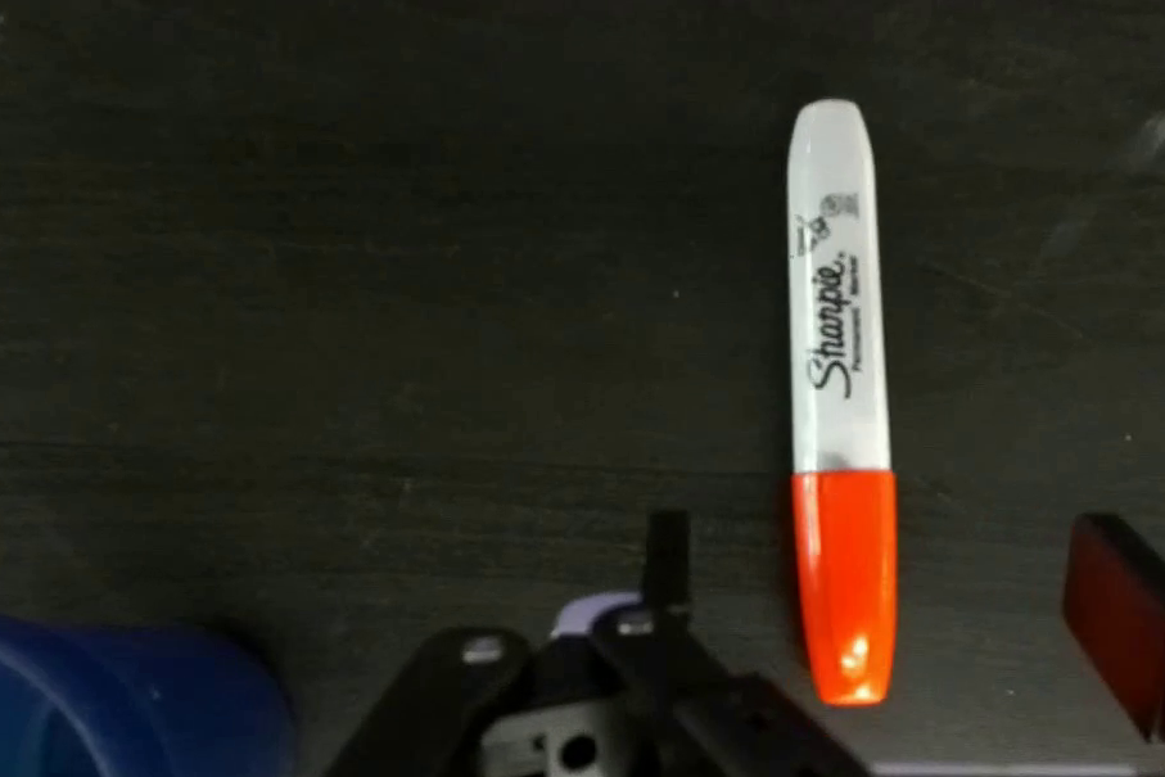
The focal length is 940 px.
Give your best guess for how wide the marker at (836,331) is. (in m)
0.021 metres

